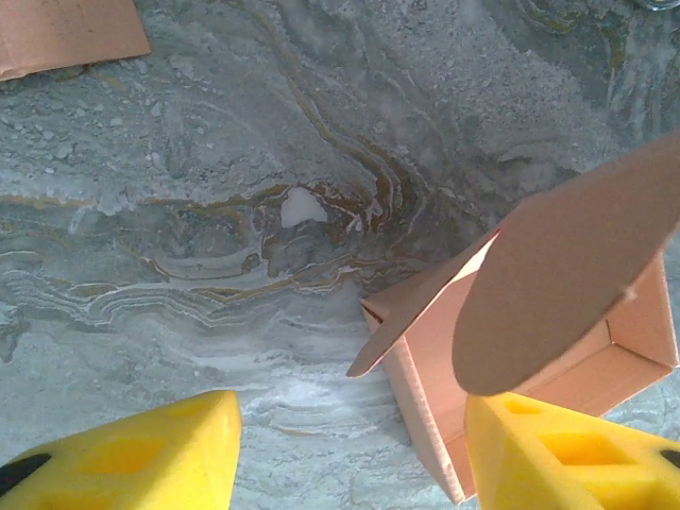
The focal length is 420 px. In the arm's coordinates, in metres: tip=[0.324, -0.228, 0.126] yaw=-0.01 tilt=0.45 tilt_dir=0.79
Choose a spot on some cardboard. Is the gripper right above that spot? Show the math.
Cardboard: pixel (46, 34)
Spot straight below the gripper: (277, 301)
Error right in the picture ≈ -0.080 m
Error up in the picture ≈ 0.106 m
Picture right, in the arm's axes = (cos(yaw), sin(yaw)) = (cos(-0.01), sin(-0.01)) = (1.000, -0.010)
Picture up, in the arm's axes = (-sin(yaw), cos(yaw)) = (0.010, 1.000)
Move = error right · picture right + error up · picture up = -0.080 · (1.000, -0.010) + 0.106 · (0.010, 1.000) = (-0.079, 0.107) m
Goal = tip + move = (0.324, -0.228) + (-0.079, 0.107) = (0.245, -0.121) m
Distance to move = √((-0.079)² + 0.107²) = 0.133 m
Lined up (within 0.02 m)? 0.133 ≥ 0.02, so no
